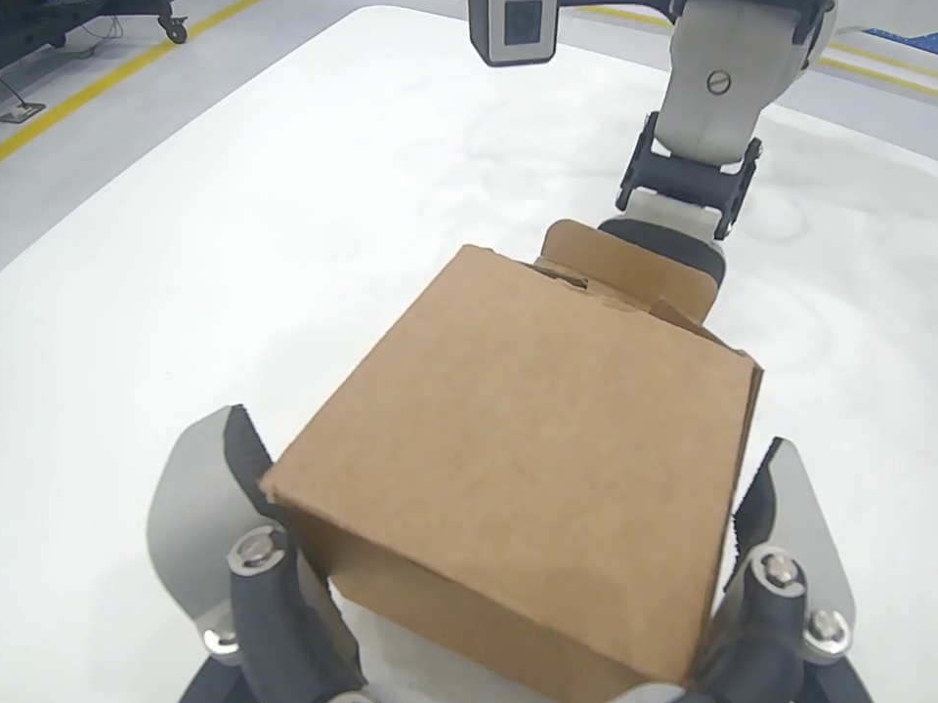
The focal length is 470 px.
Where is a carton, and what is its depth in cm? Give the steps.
Pixel: (530, 444)
Edges: (356, 368), (723, 546)
Size in pixels = √((723 - 356)² + (546 - 368)²) = 408 px
Physical size ≈ 8.1 cm
Depth = focal length × physical size / size in pixels = 470 × 8.1 / 408 = 9.3 cm
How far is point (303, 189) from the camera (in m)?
0.26
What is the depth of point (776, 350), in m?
0.24
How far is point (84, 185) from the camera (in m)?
1.19
